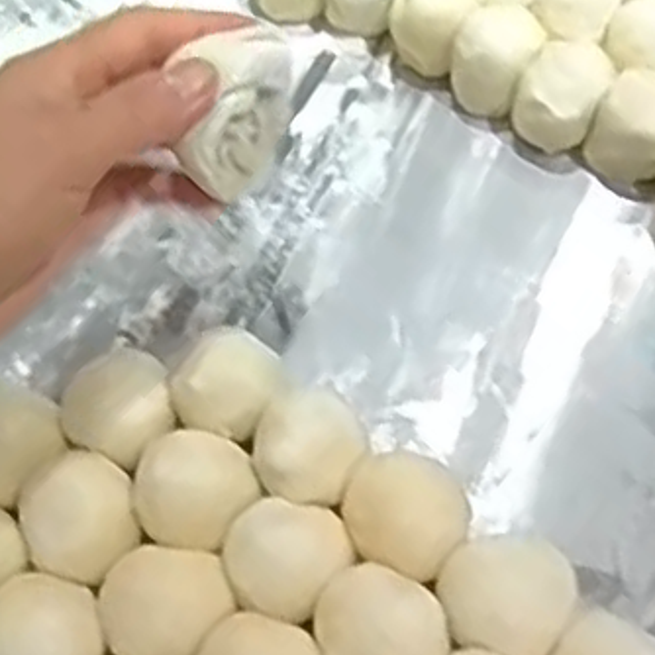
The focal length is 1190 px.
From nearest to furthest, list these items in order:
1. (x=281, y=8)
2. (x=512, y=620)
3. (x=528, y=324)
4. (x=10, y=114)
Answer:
(x=10, y=114) < (x=512, y=620) < (x=528, y=324) < (x=281, y=8)

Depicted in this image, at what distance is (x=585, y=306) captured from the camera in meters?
0.494

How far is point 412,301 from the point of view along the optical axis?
0.502m

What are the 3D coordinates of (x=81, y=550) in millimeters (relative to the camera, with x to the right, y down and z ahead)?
(-85, 76, 417)

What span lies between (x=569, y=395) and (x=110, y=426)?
0.180 metres

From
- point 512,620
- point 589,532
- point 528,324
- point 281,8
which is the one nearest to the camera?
point 512,620

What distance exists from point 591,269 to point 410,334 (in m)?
0.081

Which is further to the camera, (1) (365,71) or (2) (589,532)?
(1) (365,71)

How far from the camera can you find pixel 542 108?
0.510 meters

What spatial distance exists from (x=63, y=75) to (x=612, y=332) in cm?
24.4

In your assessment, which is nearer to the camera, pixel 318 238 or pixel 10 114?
pixel 10 114

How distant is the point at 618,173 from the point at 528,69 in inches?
2.36

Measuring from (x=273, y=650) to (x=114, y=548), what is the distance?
7.2 centimetres

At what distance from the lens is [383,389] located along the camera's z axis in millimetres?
480

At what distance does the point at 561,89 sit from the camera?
1.691 feet

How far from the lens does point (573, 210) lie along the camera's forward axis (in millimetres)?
522

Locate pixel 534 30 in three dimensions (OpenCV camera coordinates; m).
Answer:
(0.093, -0.134, 0.532)

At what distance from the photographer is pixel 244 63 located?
0.389 m

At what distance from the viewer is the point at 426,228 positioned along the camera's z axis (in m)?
0.522

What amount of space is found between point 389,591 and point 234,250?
0.182 m

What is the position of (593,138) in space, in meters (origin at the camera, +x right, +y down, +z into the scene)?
(0.116, -0.083, 0.521)

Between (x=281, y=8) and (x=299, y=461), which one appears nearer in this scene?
(x=299, y=461)

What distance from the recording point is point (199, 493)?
0.424 metres
